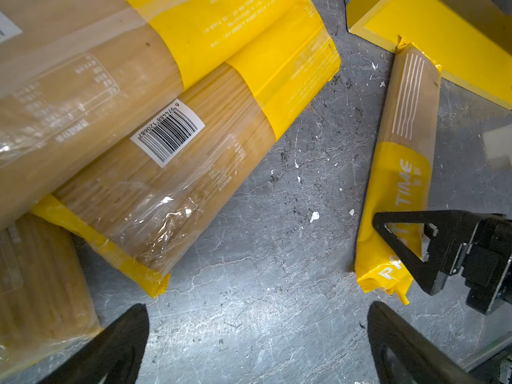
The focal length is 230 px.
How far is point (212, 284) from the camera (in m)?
0.173
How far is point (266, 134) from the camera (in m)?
0.181
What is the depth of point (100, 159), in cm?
12.0
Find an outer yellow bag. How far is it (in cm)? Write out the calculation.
Location: (403, 159)
Endpoints: (371, 167), (430, 178)
Size in the image = sqrt((430 - 371)**2 + (178 - 167)**2) = 60 px
Actual size ~ 6.9 cm
Distance from the camera = focal length * actual size / size in the image = 230 * 6.9 / 60 = 26.4 cm
